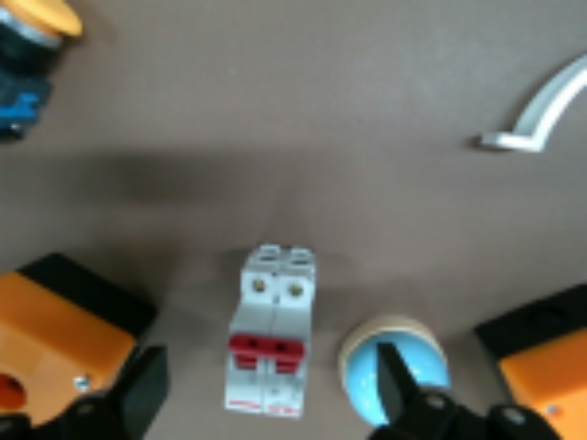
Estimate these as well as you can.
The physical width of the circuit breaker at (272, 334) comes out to 4 centimeters.
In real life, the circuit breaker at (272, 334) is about 9 centimeters long.
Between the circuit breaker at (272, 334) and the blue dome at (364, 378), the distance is 7 centimeters.
